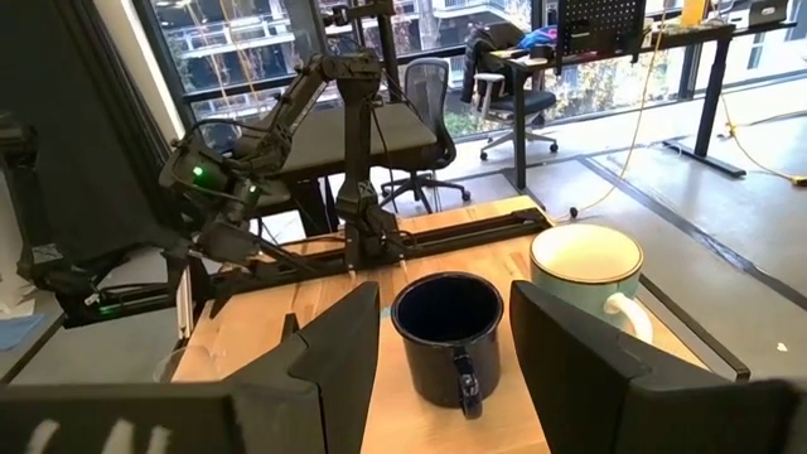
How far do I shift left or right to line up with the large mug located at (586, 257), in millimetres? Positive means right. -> +144
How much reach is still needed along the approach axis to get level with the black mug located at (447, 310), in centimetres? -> 26.8
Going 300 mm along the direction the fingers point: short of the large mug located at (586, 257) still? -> No
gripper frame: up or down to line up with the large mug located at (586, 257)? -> down
